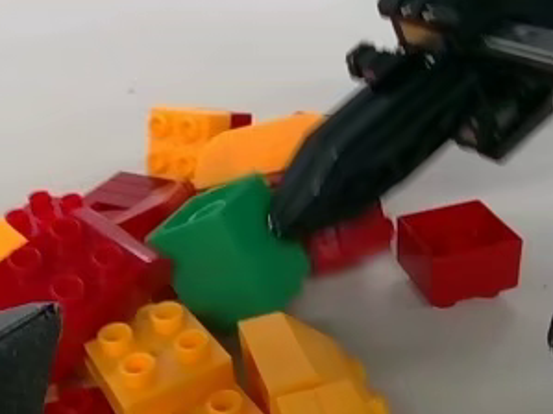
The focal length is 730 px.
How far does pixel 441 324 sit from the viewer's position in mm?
239

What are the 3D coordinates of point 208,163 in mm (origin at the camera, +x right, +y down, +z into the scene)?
(-25, -15, 264)

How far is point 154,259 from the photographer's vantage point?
0.212 metres

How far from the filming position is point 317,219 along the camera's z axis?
0.224m

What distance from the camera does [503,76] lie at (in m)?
0.220

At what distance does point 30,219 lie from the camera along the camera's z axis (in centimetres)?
23.7

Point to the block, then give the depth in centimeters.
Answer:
[228, 252], 21.9 centimeters

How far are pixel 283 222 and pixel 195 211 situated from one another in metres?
0.028

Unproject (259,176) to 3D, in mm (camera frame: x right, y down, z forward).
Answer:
(-5, -9, 235)

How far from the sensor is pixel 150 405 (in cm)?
17.8

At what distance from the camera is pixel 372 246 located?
0.870ft

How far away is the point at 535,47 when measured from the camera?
201mm

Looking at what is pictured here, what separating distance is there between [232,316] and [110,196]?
7.7cm

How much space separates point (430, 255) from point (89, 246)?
107 millimetres

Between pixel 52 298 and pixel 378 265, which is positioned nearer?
pixel 52 298
